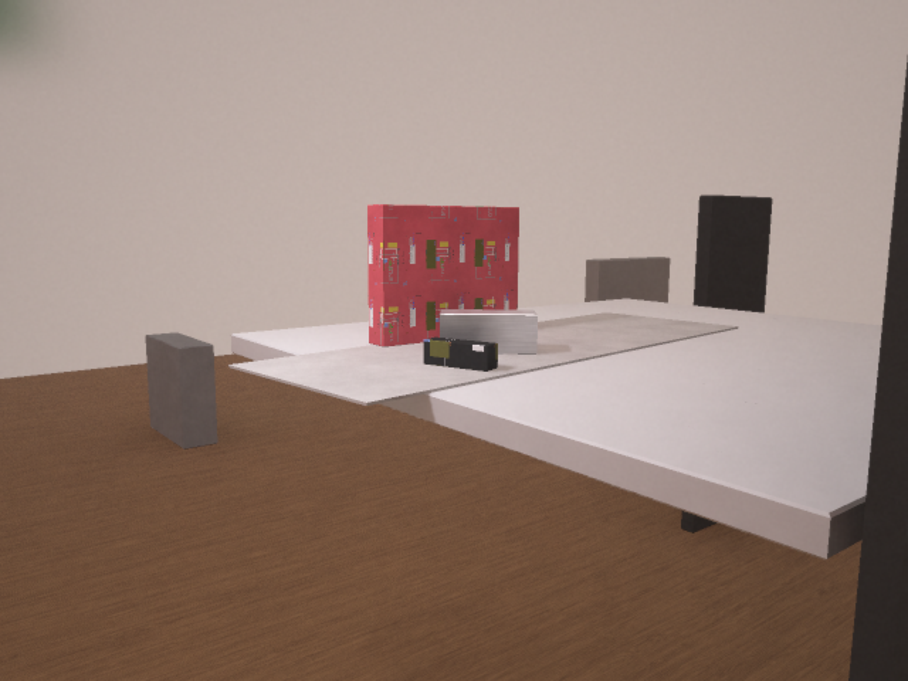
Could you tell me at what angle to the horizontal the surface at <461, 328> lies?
90 deg

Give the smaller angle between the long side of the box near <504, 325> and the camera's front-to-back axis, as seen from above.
89 deg

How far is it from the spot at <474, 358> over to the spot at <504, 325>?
0.105 meters

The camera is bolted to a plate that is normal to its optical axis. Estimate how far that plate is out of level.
81 deg

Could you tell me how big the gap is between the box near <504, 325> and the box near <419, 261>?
0.039 meters

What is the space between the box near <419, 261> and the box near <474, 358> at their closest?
0.109 meters

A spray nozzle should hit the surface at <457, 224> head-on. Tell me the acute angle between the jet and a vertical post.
90 deg

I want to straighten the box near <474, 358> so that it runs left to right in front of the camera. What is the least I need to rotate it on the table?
31 deg

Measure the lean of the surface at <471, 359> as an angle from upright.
0 deg

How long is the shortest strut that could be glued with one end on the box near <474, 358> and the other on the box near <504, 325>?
0.046 meters

